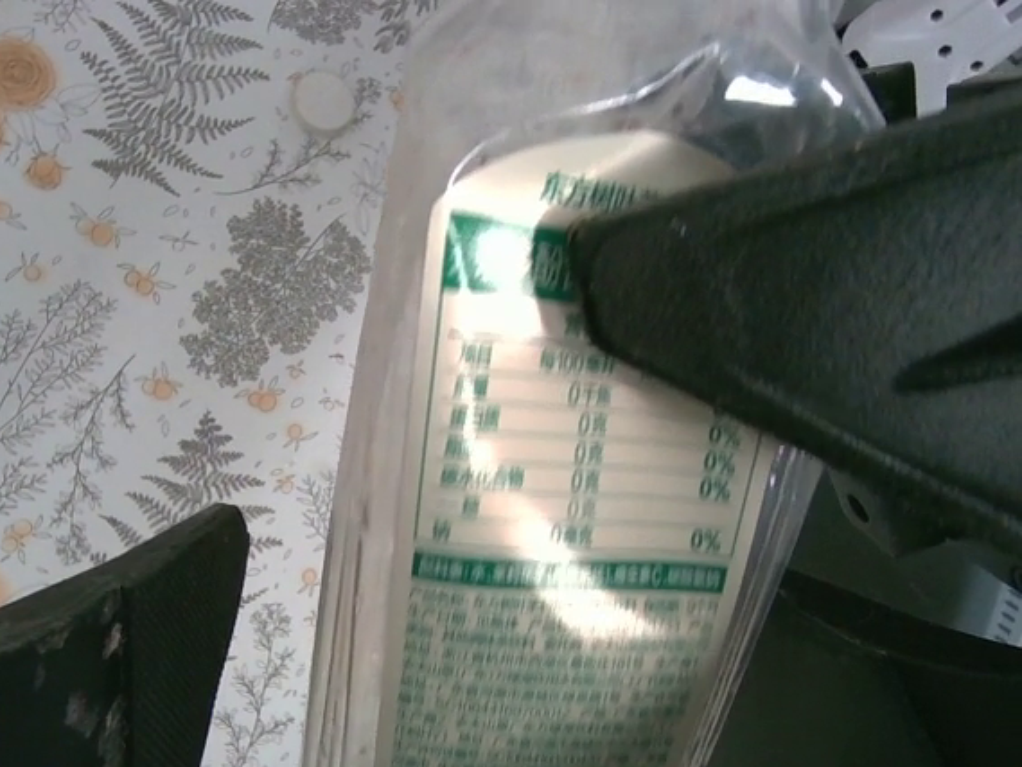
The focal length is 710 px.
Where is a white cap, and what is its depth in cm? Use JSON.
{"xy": [322, 97], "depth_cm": 44.7}
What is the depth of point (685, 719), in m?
0.086
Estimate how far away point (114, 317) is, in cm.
40.2
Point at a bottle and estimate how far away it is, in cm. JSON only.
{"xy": [561, 539], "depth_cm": 7.8}
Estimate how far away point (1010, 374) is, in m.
0.070
